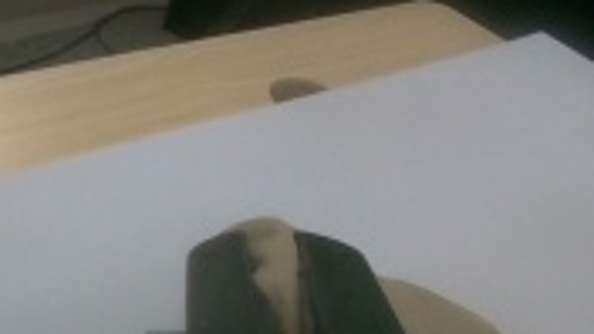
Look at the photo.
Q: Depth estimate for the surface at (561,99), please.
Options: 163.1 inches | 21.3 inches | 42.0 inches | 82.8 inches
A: 21.3 inches
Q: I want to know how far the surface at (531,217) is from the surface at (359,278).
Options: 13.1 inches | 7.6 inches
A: 13.1 inches
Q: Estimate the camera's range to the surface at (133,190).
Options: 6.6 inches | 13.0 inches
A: 13.0 inches
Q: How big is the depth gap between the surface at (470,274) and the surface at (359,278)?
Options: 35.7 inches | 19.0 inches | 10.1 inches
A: 10.1 inches
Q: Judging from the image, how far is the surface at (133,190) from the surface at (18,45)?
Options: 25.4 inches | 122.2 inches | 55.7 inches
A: 55.7 inches
